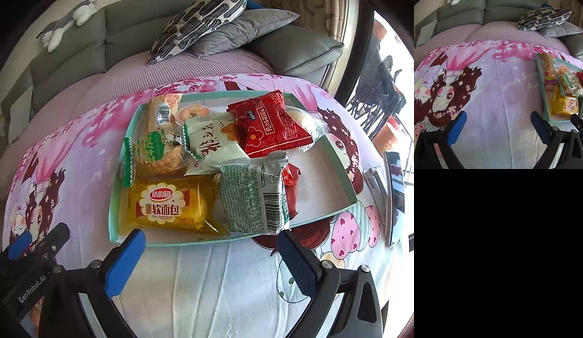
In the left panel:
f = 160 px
Quick one: depth of the red pack at pixel x=269, y=127?

0.139 m

Distance from camera to the teal tray at pixel x=113, y=208: does it exceed 0.07 m?

yep

delta depth the spot at pixel x=333, y=189 vs the green-edged biscuit pack at pixel x=155, y=151?

0.030 m

Given 0.36 m, is the white pack at pixel x=212, y=140 nearer the camera than that?

yep

What's the distance between the white pack at pixel x=212, y=140 and the teal tray at pixel x=113, y=208?

0.131 m

Estimate the camera's range to the yellow bread pack at pixel x=165, y=205.

0.136 m

the spot at pixel x=292, y=264 or the grey-green pack at pixel x=251, y=197 nearer to camera

the spot at pixel x=292, y=264

depth from camera for the spot at pixel x=238, y=168

0.120 m

